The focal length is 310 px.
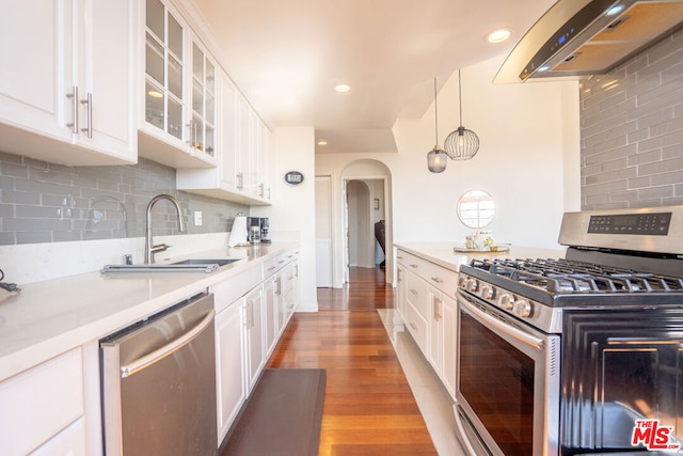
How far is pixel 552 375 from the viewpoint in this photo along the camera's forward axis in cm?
90

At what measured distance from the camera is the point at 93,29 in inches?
42.9

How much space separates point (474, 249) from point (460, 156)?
7.95ft

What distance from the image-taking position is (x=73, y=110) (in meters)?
0.99

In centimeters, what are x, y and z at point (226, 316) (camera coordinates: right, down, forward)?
(-57, 44, 152)

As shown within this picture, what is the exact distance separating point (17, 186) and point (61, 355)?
0.87 m

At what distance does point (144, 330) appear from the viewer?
865 millimetres

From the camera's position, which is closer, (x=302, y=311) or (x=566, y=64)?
(x=566, y=64)

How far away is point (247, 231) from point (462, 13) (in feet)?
8.65

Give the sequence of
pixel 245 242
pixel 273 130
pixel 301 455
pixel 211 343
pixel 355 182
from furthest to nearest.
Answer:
pixel 355 182 → pixel 273 130 → pixel 245 242 → pixel 301 455 → pixel 211 343

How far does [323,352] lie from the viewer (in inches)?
106

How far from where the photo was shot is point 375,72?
2.59 metres

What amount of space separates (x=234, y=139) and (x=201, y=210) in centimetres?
66

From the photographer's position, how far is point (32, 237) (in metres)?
1.16

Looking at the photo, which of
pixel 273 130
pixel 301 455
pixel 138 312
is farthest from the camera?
pixel 273 130

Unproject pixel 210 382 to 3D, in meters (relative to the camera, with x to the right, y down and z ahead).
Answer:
(-0.53, 0.63, 1.26)

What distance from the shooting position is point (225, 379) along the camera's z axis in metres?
1.49

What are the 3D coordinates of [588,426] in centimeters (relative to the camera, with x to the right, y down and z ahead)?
(72, 58, 90)

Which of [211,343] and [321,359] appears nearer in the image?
[211,343]

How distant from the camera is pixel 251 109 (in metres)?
3.01

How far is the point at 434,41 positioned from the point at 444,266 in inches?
61.4

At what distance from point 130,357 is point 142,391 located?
4.6 inches

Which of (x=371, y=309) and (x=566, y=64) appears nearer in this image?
(x=566, y=64)
